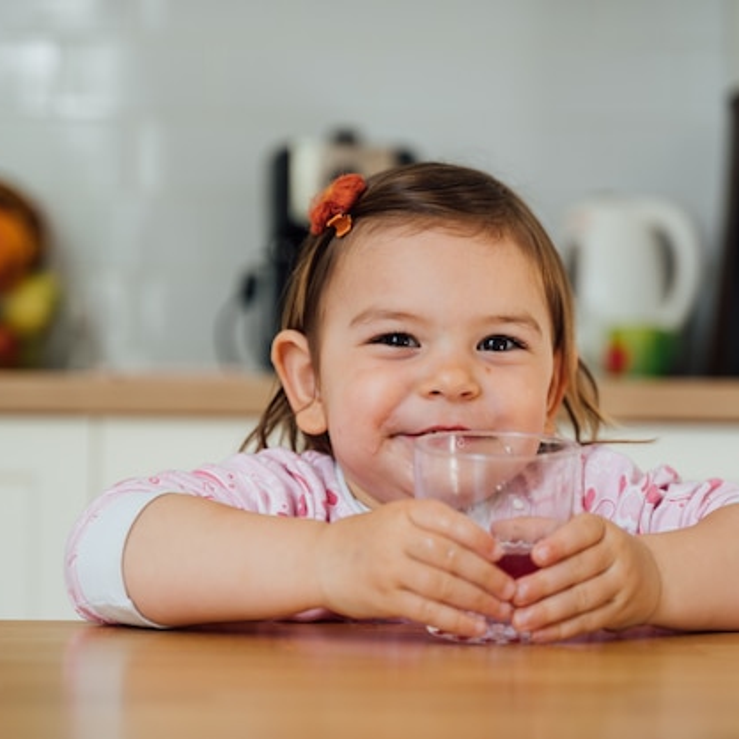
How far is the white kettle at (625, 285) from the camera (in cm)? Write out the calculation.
Edges: (633, 195), (633, 376)
True span ≈ 29.4 cm
Span in pixels = 376 - 195 = 181 px
Focal length ≈ 1450 px
Depth = focal length × true span / span in pixels = 1450 × 29.4 / 181 = 235.5 cm
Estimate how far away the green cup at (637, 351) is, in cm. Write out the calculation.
Edges: (604, 350), (680, 350)
True span ≈ 12.2 cm
Span in pixels = 680 - 604 = 76 px
Depth = focal length × true span / span in pixels = 1450 × 12.2 / 76 = 232.8 cm
